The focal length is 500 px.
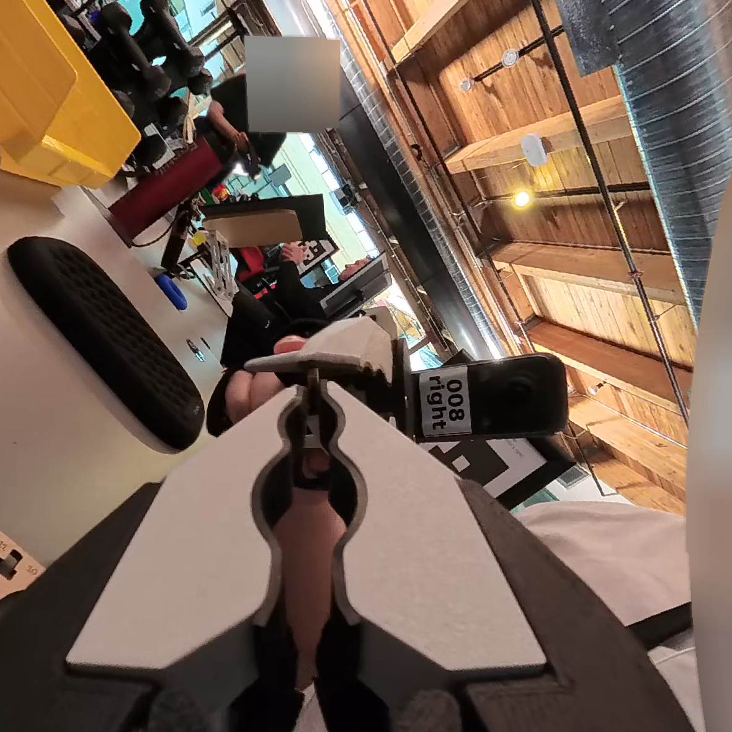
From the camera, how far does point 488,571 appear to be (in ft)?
0.248

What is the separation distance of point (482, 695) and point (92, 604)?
5.4cm

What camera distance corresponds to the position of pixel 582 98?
13.922 ft

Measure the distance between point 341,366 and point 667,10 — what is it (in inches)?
107.32

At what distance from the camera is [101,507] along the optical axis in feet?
0.754

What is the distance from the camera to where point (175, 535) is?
0.255 feet

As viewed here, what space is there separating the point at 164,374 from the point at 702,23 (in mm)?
2668

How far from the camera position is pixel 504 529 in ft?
0.277

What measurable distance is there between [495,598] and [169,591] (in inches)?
1.89

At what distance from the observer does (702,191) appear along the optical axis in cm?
253.2

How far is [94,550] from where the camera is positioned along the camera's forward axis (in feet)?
0.241

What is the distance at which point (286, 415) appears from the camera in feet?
0.375

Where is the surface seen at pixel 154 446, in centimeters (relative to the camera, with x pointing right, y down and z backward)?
(-15.0, 5.9, -33.0)

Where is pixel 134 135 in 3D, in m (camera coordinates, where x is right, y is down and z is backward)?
(-0.255, -0.242, -0.554)

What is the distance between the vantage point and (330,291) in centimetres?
195.7

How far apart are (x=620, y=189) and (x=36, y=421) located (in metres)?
4.901

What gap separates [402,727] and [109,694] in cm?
3.6

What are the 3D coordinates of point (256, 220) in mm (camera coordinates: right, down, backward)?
(-284, -345, -1274)
